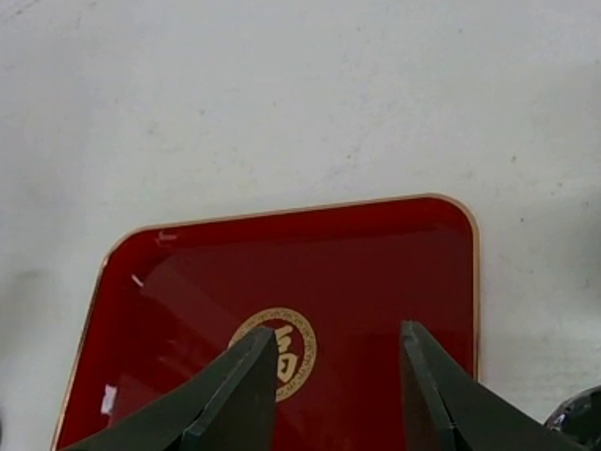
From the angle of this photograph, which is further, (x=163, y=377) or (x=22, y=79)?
(x=22, y=79)

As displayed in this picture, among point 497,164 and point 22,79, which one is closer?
point 497,164

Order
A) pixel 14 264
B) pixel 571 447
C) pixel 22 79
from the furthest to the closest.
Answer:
pixel 22 79 → pixel 14 264 → pixel 571 447

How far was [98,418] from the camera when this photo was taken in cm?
37.1

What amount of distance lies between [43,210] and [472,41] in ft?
1.104

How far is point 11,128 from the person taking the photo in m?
0.562

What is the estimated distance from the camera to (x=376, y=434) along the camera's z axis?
0.979ft

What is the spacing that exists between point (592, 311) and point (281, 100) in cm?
25.5

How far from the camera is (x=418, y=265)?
0.334 metres

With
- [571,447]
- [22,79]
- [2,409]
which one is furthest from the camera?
[22,79]

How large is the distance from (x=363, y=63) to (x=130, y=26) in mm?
244

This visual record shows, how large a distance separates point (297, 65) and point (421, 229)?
17.5 centimetres

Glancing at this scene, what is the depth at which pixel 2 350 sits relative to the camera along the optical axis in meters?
0.434

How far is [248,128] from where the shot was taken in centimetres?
44.3

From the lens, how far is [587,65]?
355 millimetres

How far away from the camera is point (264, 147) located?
16.85 inches

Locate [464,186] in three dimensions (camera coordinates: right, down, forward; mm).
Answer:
(94, -22, 349)

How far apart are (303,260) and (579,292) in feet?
0.507

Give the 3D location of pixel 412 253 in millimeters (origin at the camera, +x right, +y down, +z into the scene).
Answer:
(62, 15, 340)

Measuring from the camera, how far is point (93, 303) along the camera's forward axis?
39.4 cm

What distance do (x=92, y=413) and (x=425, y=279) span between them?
0.691ft

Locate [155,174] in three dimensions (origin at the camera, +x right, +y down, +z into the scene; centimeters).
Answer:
(-10.3, -3.6, 45.8)

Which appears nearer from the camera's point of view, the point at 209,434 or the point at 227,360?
the point at 209,434
